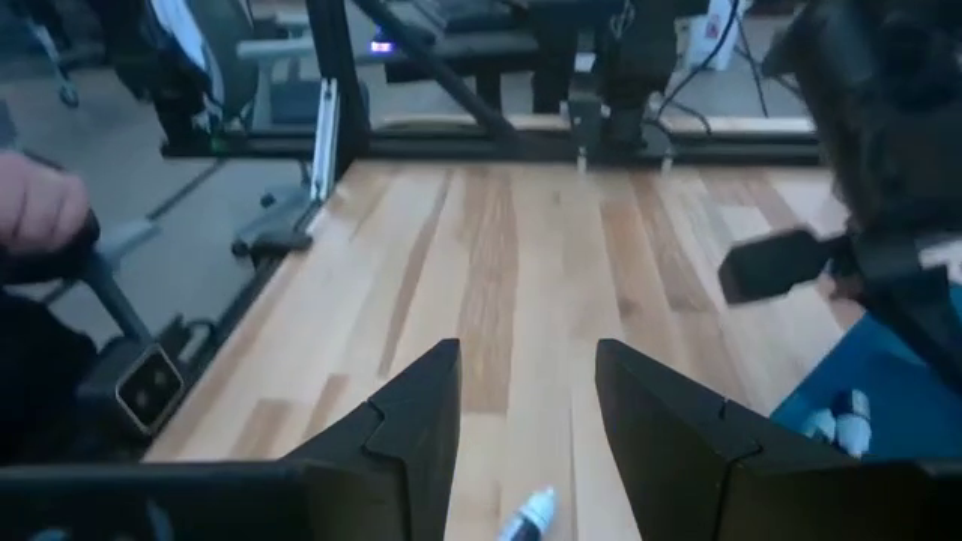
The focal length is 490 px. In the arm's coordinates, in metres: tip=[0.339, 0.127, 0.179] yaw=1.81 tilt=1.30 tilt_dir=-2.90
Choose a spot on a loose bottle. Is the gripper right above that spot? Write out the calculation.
Loose bottle: pixel (529, 517)
Spot straight below the gripper: below the picture
Error right in the picture ~ 0.014 m
Error up in the picture ~ 0.055 m
Picture right, in the arm's axes = (cos(yaw), sin(yaw)) = (cos(1.81), sin(1.81)) = (-0.237, 0.972)
Picture up, in the arm's axes = (-sin(yaw), cos(yaw)) = (-0.972, -0.237)
Move = error right * picture right + error up * picture up = 0.014 * (-0.237, 0.972) + 0.055 * (-0.972, -0.237) = (-0.057, 0.001) m
Target = tip + move = (0.339, 0.127) + (-0.057, 0.001) = (0.282, 0.128) m
Distance to move = sqrt((-0.057)**2 + 0.001**2) = 0.057 m
Lined up (within 0.02 m)? 0.057 >= 0.02, so no
